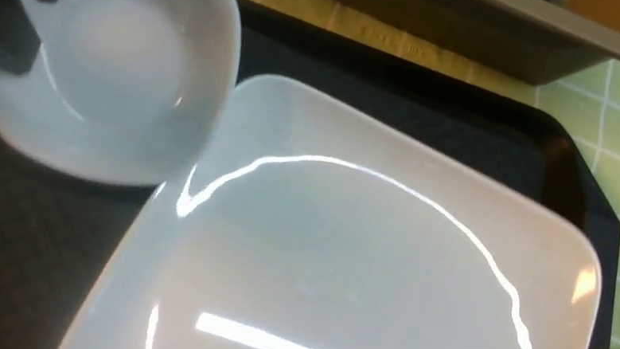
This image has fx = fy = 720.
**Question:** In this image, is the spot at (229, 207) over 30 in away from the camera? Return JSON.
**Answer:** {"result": false}

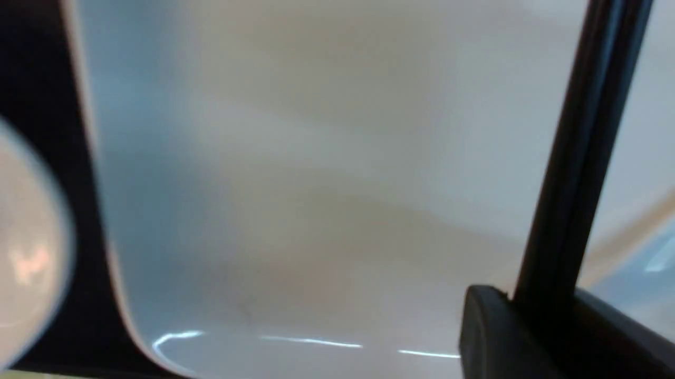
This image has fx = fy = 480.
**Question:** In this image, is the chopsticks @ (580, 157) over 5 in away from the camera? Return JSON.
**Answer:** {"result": false}

